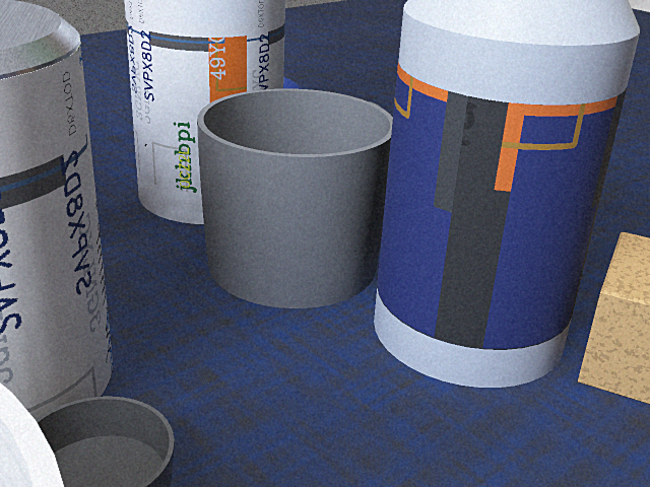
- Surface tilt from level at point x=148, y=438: 82 deg
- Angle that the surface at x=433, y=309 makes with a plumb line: 0 deg
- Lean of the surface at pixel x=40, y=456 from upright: 90 deg
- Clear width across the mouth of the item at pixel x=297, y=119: 3 in
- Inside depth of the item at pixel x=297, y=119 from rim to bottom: 2 in
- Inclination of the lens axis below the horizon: 29 deg
